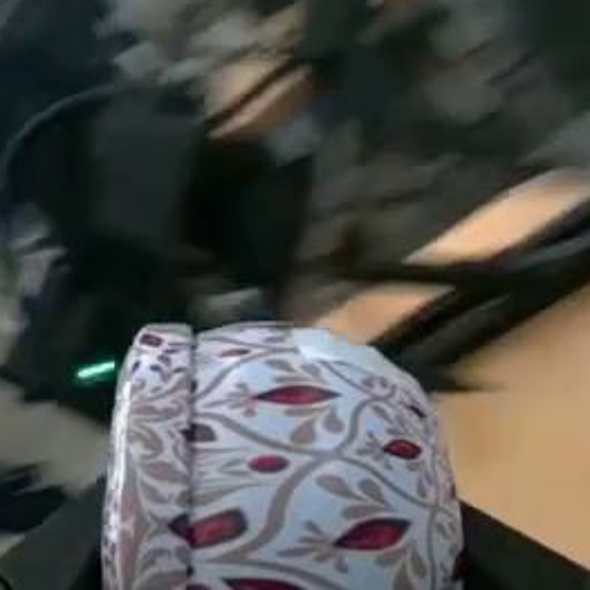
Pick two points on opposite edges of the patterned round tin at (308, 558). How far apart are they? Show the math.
Real span: about 3.9 cm
Edges: (102, 558), (461, 558)
Span in the image = 461 - 102 = 359 px
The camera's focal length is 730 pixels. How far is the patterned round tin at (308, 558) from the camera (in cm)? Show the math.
Distance from the camera = focal length * real span / span in the image = 730 * 3.9 / 359 = 7.9 cm
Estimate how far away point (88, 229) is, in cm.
30.0
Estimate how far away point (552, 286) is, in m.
0.518
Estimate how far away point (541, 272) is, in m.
0.516
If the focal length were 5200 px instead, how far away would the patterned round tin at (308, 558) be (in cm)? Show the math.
Distance from the camera = focal length * real span / span in the image = 5200 * 3.9 / 359 = 56.5 cm
